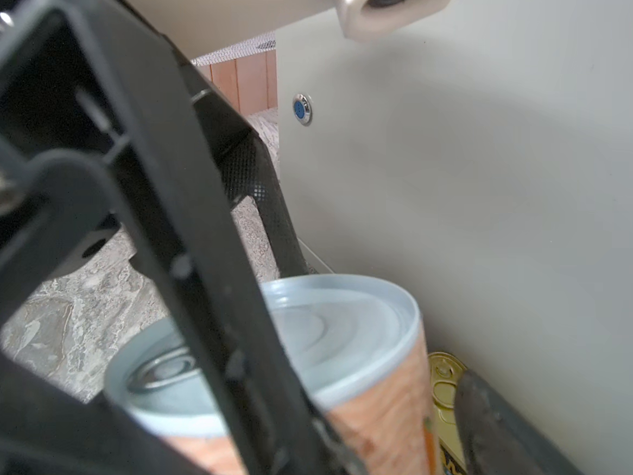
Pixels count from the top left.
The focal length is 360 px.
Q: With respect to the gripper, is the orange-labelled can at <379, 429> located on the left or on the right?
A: right
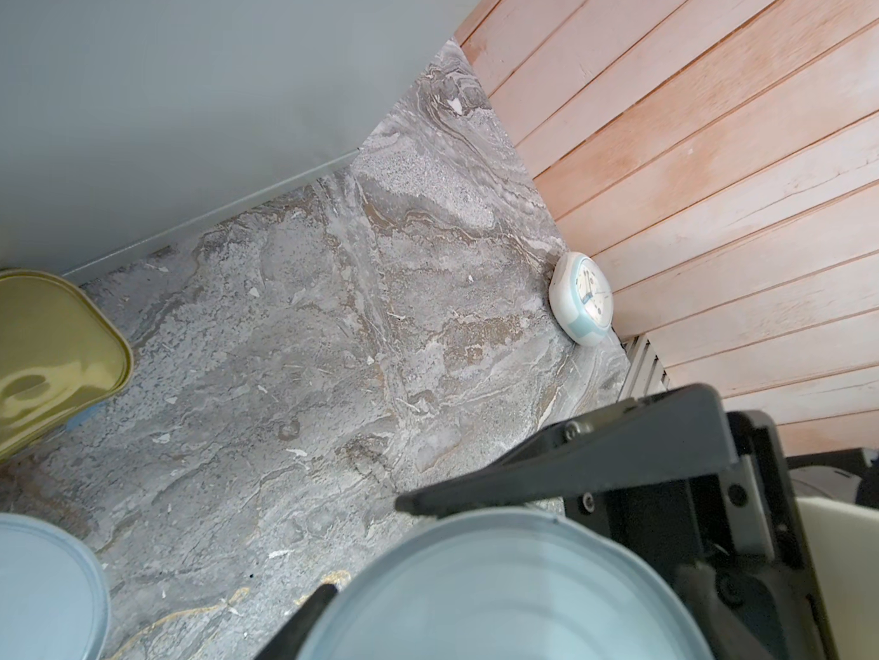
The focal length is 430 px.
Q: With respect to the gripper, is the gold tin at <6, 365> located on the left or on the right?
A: left
